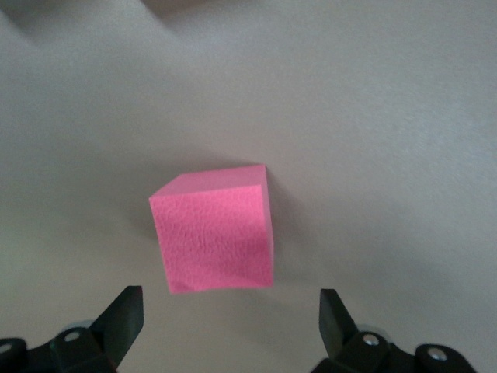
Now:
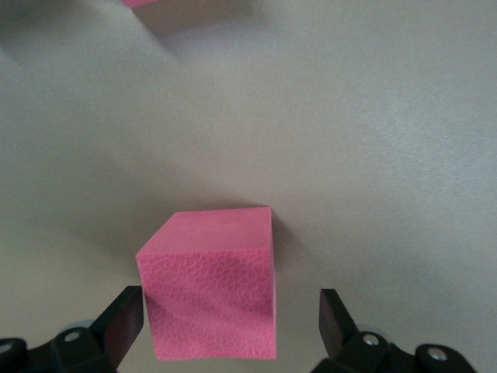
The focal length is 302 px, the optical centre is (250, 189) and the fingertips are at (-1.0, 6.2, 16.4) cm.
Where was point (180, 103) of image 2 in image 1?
[180, 75]
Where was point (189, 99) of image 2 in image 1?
[188, 71]
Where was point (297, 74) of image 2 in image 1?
[282, 43]
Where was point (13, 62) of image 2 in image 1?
[34, 47]
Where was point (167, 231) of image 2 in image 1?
[173, 184]
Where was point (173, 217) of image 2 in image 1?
[178, 177]
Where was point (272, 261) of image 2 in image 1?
[266, 203]
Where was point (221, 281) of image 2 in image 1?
[222, 217]
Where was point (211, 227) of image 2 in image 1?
[212, 179]
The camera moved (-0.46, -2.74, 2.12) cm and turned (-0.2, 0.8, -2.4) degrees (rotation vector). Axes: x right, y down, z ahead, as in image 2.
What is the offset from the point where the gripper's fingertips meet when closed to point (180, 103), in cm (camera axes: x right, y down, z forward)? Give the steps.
Same point in image 1: (180, 75)
Lens distortion: small
With the camera's turn undone = (180, 75) rotated by (0.2, -0.8, 2.4) degrees = (180, 70)
Disparity in y = 70 - 103 = -33 px
Pixels from centre = 70 - 189 = -119 px
Depth = (focal length × move down - pixels from centre × move ahead) / disparity = (302 × (-2.74) - (-119) × 2.12) / (-33) = (-827.48 - (-252.28)) / (-33) = -575.2 / (-33) = 17.4 cm
Right of the camera = (x - centre x) × depth / focal length = (180 - 250) × 17.4 / 302 = -4.0 cm
Down from the camera = (y - centre y) × depth / focal length = (103 - 189) × 17.4 / 302 = -5.0 cm
Offset = (right, down, depth) - fingertips = (-4.0, -5.0, 17.4) - (-1.0, 6.2, 16.4) = (-3.0, -11.2, 1.0) cm
Between the fingers? no
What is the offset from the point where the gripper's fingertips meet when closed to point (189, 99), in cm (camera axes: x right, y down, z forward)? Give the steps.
Same point in image 1: (188, 71)
Lens distortion: small
With the camera's turn undone = (188, 71) rotated by (0.2, -0.8, 2.4) degrees = (189, 67)
Disparity in y = 67 - 99 = -32 px
Pixels from centre = 67 - 189 = -122 px
Depth = (focal length × move down - pixels from centre × move ahead) / disparity = (302 × (-2.74) - (-122) × 2.12) / (-32) = (-827.48 - (-258.64)) / (-32) = -568.84 / (-32) = 17.8 cm
Right of the camera = (x - centre x) × depth / focal length = (189 - 250) × 17.8 / 302 = -3.6 cm
Down from the camera = (y - centre y) × depth / focal length = (99 - 189) × 17.8 / 302 = -5.3 cm
Offset = (right, down, depth) - fingertips = (-3.6, -5.3, 17.8) - (-1.0, 6.2, 16.4) = (-2.6, -11.5, 1.4) cm
Between the fingers? no
